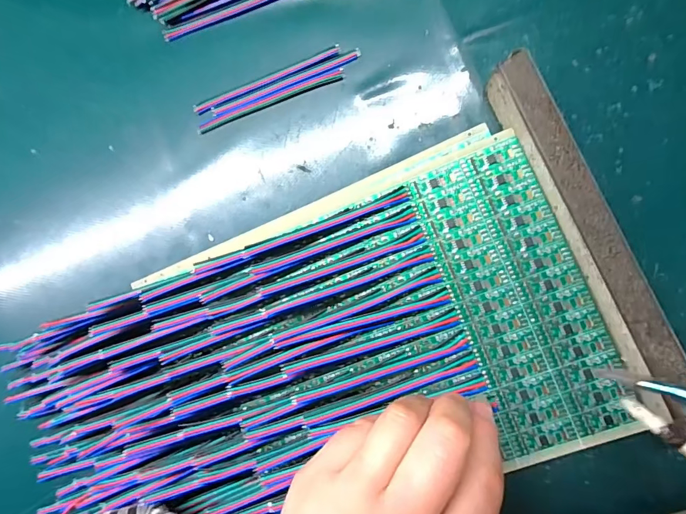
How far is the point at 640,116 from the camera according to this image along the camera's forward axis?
22.5 cm

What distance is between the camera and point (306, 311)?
0.738ft

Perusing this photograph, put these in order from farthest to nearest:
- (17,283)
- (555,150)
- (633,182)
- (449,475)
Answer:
(17,283) → (633,182) → (555,150) → (449,475)

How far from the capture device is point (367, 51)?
0.796ft

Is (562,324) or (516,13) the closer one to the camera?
(562,324)

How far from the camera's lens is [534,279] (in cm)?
21.2

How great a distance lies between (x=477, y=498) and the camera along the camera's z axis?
0.153 meters

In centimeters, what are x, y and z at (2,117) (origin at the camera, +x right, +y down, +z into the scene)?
(-29.6, -12.1, 33.6)

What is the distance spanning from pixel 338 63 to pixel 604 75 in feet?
0.493

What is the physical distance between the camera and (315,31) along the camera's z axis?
24.9 cm

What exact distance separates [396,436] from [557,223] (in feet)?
0.449

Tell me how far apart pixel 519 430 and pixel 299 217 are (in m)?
0.162

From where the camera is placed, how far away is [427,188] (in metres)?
0.222

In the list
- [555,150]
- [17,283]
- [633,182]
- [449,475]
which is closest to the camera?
[449,475]

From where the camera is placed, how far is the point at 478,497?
15.4 centimetres

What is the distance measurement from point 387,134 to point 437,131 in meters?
0.029

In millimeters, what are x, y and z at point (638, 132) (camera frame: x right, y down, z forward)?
(161, -68, 225)

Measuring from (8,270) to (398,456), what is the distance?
43.4 centimetres

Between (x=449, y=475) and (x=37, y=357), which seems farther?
(x=37, y=357)

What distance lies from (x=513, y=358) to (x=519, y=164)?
102 mm

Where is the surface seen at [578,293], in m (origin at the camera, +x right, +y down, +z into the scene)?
(0.120, 0.018, 0.208)

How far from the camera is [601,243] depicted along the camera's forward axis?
0.195 m

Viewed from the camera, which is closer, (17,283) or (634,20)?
(634,20)
